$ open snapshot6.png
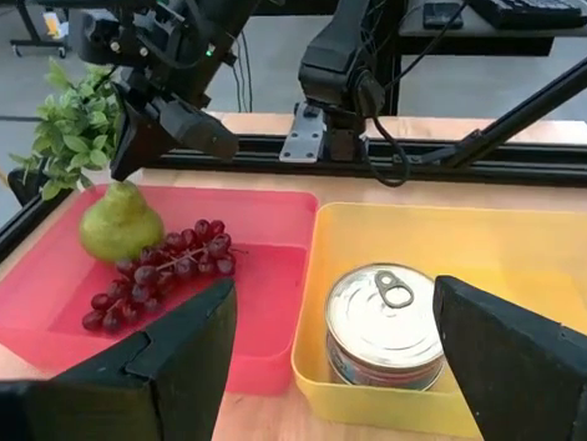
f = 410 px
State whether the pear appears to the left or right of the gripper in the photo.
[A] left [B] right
A

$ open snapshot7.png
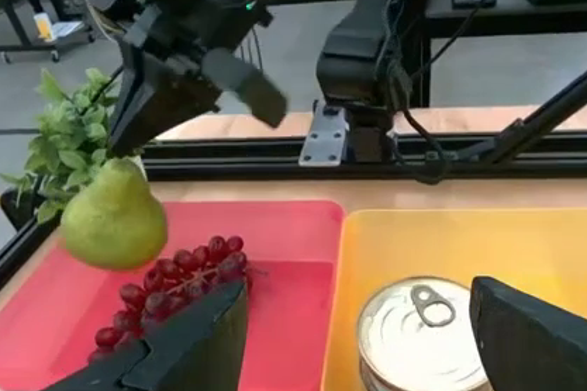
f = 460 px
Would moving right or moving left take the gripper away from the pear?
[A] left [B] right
B

